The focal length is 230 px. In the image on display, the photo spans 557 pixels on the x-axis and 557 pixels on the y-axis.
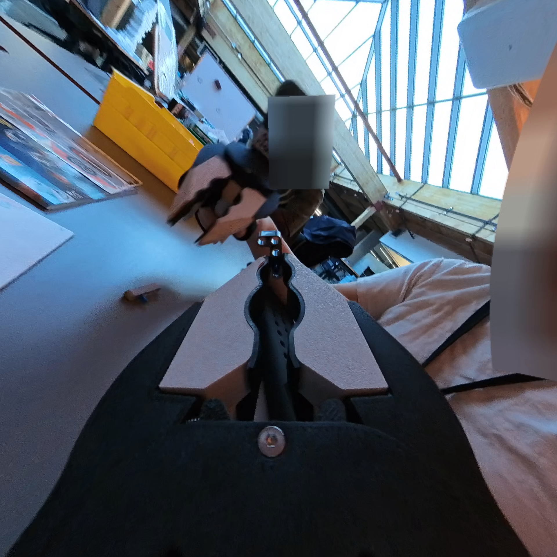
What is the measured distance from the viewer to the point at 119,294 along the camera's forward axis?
0.201m

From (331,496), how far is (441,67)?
253.12 inches

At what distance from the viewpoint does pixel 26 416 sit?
109 millimetres

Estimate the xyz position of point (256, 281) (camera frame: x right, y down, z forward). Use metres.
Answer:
(-0.010, 0.002, 0.108)

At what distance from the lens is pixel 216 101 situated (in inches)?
128.62

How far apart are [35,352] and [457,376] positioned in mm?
410

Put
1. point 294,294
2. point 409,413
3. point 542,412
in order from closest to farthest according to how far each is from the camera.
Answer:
point 409,413 < point 294,294 < point 542,412

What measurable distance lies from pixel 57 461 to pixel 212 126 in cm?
411.9

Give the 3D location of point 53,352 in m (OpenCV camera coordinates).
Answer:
(-0.130, 0.043, 0.136)

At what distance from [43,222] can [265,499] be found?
26.0 cm

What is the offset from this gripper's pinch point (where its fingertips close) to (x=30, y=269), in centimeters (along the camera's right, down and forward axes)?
(-16.9, 0.8, 0.7)

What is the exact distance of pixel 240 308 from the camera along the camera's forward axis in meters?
0.093

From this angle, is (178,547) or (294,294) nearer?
(178,547)

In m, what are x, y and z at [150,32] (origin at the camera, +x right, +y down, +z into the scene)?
(-2.316, -4.456, 4.225)

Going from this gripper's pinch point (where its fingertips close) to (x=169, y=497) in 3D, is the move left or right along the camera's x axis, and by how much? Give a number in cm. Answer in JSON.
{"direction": "left", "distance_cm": 1.9}

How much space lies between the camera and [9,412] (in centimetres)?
10.6

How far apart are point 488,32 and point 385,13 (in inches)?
191.18

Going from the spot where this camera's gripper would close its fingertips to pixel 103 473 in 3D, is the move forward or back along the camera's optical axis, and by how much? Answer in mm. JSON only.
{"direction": "back", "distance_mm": 104}

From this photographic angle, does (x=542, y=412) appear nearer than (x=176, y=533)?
No

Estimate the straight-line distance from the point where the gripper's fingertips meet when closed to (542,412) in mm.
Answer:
322

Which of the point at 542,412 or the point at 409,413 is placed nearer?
the point at 409,413

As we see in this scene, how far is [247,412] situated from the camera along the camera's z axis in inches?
8.35

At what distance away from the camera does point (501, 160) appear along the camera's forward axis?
13.684 feet

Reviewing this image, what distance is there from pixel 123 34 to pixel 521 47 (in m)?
4.758

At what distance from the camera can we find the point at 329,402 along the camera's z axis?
2.37 inches

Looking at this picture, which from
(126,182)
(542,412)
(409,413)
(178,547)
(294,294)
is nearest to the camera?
(178,547)

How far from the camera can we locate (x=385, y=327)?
0.400 meters
